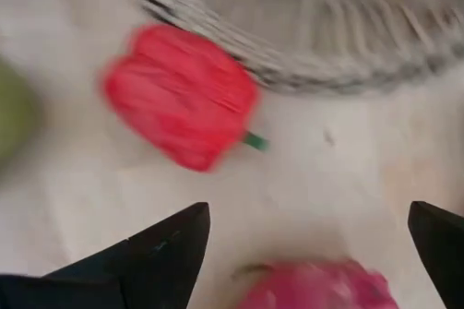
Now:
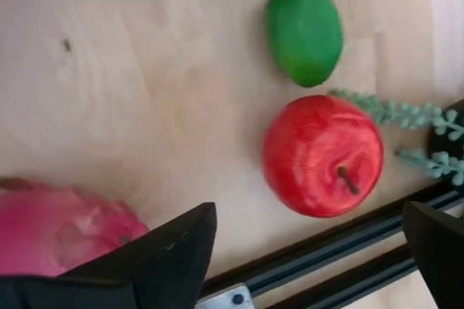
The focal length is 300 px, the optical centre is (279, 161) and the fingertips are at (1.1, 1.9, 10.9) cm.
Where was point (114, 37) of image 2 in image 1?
[362, 132]
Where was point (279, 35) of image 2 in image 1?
out of view
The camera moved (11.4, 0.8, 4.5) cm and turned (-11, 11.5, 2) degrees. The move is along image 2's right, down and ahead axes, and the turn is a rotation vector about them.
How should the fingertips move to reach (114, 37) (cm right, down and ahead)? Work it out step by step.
Match in image 1: (362, 132)
Lens distortion: small
With the camera's turn undone = (362, 132) rotated by (11, -11.5, -2) degrees = (299, 72)
Disparity in x = 299 − 114 = 185 px
Pixels from centre = 299 − 279 = 20 px
Depth = (focal length × move right − pixels from centre × move ahead) / disparity = (300 × 11.4 − 20 × 4.5) / 185 = (3420 − 90) / 185 = 3330 / 185 = 18.0 cm
Right of the camera ≈ -10.0 cm
Down from the camera ≈ -7.6 cm
Offset = (right, down, depth) − fingertips = (-10.0, -7.6, 18.0) − (1.1, 1.9, 10.9) = (-11.1, -9.5, 7.1) cm
Would the fingertips close on that exact spot? no
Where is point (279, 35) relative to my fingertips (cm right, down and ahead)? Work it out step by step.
Match in image 1: out of view, so can't triangulate
Estimated depth ≈ 17.5 cm
Right of the camera = (x − centre x) × depth / focal length = (279 − 279) × 17.5 / 300 = 0.0 cm
Down from the camera = (y − centre y) × depth / focal length = (35 − 161) × 17.5 / 300 = -7.3 cm
Offset = (right, down, depth) − fingertips = (0.0, -7.3, 17.5) − (1.1, 1.9, 10.9) = (-1.1, -9.2, 6.6) cm
Would the fingertips close on that exact spot? no
